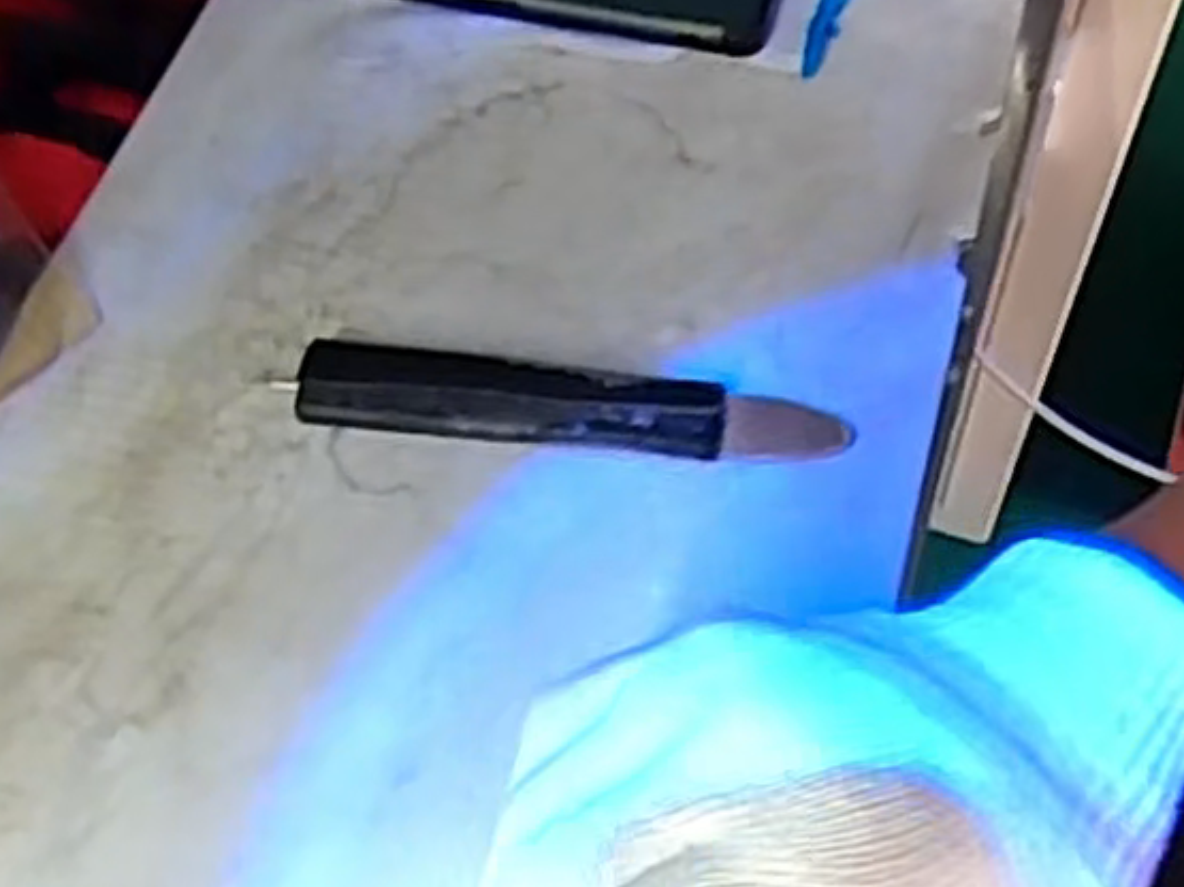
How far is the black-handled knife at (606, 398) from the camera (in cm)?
44.6
